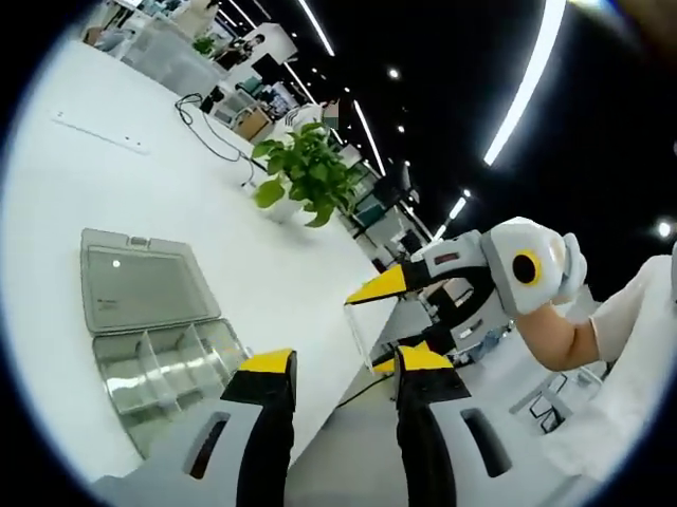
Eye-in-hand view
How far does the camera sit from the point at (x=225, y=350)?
0.21 meters

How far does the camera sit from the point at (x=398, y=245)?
5.19 meters

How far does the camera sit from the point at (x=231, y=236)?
0.41 meters

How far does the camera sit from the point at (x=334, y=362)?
0.41 meters

